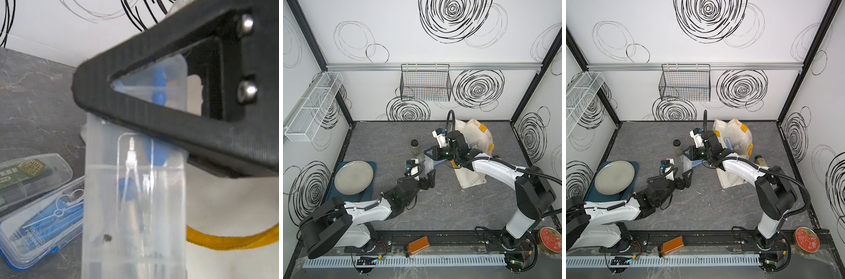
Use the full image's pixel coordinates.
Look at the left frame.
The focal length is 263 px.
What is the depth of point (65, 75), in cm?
49.7
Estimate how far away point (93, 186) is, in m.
0.103
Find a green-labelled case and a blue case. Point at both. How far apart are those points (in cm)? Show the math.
Green-labelled case: pixel (0, 186), depth ≈ 25.8 cm
Blue case: pixel (37, 231), depth ≈ 24.7 cm
Difference in the image plane ≈ 5.5 cm
Depth difference = 25.8 − 24.7 = 1.1 cm
Straight-line distance = √(difference in the image plane² + depth difference²) = √(5.5² + 1.1²) = 5.6 cm
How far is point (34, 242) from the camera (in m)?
0.238
